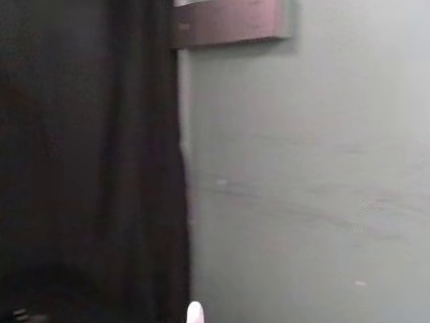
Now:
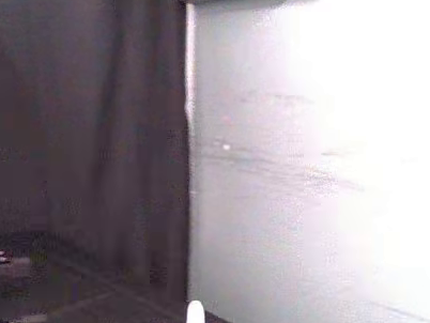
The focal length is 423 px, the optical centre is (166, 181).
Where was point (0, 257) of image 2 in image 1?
[20, 316]
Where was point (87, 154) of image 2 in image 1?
[92, 193]
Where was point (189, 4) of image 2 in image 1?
[181, 52]
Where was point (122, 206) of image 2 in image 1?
[127, 239]
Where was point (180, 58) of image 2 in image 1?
[175, 100]
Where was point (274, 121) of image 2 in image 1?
[263, 160]
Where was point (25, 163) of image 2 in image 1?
[36, 204]
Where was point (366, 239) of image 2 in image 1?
[350, 269]
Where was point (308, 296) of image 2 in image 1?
[300, 320]
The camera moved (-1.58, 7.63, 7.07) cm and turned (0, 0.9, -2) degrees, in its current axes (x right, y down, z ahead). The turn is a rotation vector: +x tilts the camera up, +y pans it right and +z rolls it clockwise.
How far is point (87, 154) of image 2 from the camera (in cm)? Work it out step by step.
Match in image 1: (92, 193)
Lens distortion: small
With the camera's turn undone = (92, 193) rotated by (0, -0.9, 2) degrees = (85, 190)
Disparity in y = 190 - 154 = 36 px
Pixels from centre = 190 - 181 = 9 px
Depth = (focal length * move down - pixels from centre * move ahead) / disparity = (423 * 7.63 - 9 * 7.07) / 36 = (3227.49 - 63.63) / 36 = 3163.86 / 36 = 87.9 cm
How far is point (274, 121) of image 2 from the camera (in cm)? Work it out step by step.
Match in image 1: (263, 160)
Lens distortion: small
With the camera's turn undone = (263, 160) rotated by (0, -0.9, 2) degrees = (257, 163)
Disparity in y = 163 - 121 = 42 px
Pixels from centre = 163 - 181 = -18 px
Depth = (focal length * move down - pixels from centre * move ahead) / disparity = (423 * 7.63 - (-18) * 7.07) / 42 = (3227.49 - (-127.26)) / 42 = 3354.75 / 42 = 79.9 cm
